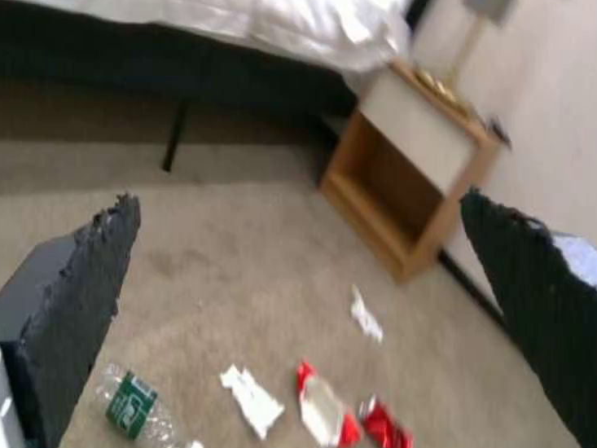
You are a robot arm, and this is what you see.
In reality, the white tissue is 5.8 centimetres wide.
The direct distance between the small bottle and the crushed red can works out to 50.1 centimetres.
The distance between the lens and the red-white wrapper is 75.6 centimetres.
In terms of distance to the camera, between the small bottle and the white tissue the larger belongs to the white tissue.
